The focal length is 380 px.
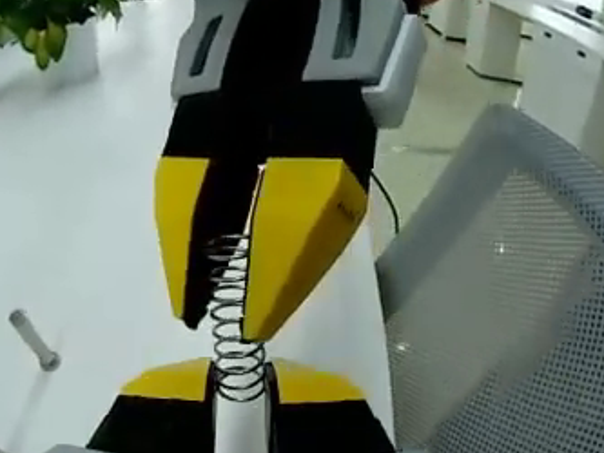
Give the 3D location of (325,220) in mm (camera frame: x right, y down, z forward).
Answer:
(5, -1, 86)

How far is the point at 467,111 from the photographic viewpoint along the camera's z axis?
2.530 meters

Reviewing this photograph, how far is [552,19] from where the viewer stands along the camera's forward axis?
2274mm

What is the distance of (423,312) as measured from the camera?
0.961 ft

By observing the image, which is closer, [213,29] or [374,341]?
[213,29]

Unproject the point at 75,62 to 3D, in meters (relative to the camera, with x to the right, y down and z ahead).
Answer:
(-0.440, -0.318, 0.606)

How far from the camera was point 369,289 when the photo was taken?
30.6cm

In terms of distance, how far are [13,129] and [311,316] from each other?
56.6cm

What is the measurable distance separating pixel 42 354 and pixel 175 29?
1019 millimetres

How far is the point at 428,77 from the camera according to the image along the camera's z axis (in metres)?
3.030

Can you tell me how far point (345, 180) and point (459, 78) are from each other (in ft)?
11.765

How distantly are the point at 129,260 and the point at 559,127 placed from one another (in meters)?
2.624

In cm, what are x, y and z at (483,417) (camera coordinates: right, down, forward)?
(12.5, 13.0, 21.5)

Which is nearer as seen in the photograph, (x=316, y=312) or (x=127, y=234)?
(x=316, y=312)

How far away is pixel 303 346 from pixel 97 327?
0.155 m

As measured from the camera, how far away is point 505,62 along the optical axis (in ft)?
10.111

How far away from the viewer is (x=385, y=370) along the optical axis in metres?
0.252

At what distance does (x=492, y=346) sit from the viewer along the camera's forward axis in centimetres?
23.0

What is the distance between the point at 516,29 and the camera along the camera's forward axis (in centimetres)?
285.4

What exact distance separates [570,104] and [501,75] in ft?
4.800

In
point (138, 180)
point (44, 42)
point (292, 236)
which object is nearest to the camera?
point (292, 236)

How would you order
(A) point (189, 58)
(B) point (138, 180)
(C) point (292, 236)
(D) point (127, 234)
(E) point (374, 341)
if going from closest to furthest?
(C) point (292, 236), (A) point (189, 58), (E) point (374, 341), (D) point (127, 234), (B) point (138, 180)

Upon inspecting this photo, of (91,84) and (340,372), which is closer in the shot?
(340,372)
